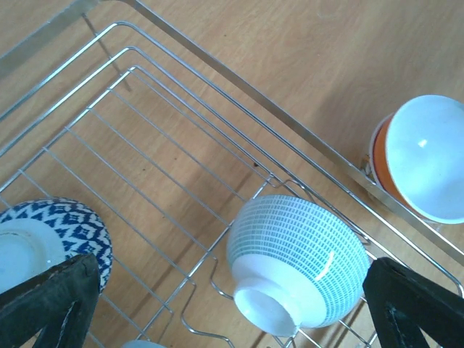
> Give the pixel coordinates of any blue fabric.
I can't see the blue fabric here.
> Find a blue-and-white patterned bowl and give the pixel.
<58, 232>
